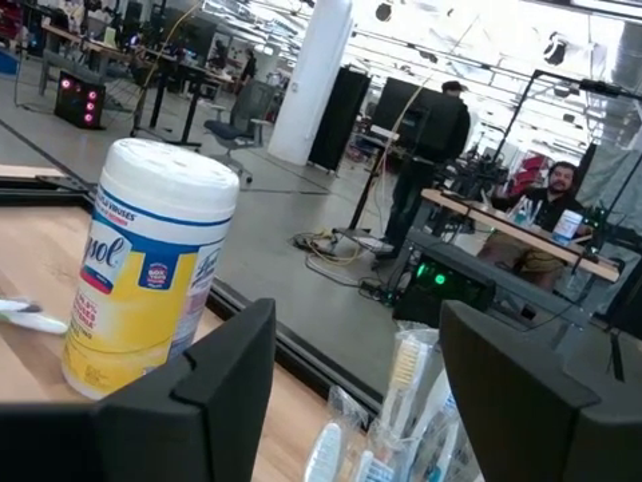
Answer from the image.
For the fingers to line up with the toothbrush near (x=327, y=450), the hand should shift 0.006 m left.
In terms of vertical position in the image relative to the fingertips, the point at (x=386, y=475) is further down.
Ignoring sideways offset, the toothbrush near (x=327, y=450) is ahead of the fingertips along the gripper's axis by 0.056 m.
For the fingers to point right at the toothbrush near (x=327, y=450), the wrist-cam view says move down.
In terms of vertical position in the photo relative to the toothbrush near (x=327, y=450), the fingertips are further up.
